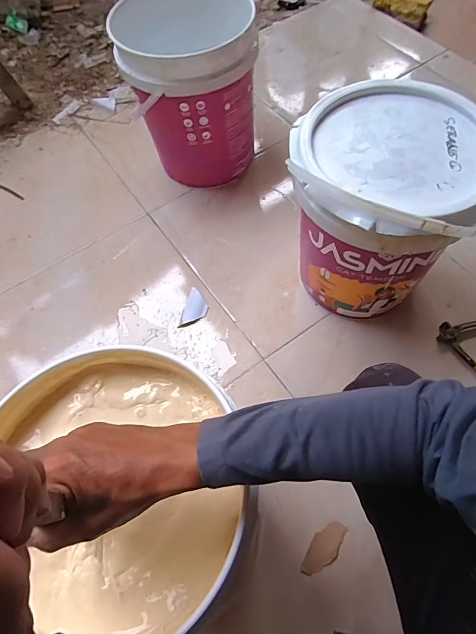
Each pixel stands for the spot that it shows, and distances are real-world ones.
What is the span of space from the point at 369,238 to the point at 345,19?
4.197 feet

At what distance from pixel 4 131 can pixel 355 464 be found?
4.436 feet

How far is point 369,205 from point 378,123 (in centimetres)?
22.4

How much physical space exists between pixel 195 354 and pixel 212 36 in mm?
632

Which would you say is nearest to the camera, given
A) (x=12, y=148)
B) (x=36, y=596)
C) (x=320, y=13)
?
(x=36, y=596)

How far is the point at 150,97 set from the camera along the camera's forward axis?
757mm

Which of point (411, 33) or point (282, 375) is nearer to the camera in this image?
point (282, 375)

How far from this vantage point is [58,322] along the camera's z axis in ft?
2.804

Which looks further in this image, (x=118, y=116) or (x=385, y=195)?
(x=118, y=116)

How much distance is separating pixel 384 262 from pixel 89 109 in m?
1.053

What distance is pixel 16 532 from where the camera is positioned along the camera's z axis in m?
0.163

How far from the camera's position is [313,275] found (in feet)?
2.378

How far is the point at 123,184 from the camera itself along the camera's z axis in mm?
1009

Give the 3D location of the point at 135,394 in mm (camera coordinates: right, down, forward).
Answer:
(-122, 93, 454)

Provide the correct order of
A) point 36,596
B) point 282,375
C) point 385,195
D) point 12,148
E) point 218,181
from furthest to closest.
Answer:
point 12,148
point 218,181
point 282,375
point 385,195
point 36,596

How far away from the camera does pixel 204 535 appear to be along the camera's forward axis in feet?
1.347

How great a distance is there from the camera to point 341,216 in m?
0.502

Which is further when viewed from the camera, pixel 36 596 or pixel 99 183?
pixel 99 183

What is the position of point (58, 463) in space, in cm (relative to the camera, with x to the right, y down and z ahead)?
(-13.3, 11.0, 28.7)

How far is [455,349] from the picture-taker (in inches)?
28.50

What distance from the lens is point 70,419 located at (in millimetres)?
440

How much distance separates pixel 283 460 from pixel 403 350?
21.67 inches

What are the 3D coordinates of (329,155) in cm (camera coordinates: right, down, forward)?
(13.6, -23.8, 54.5)
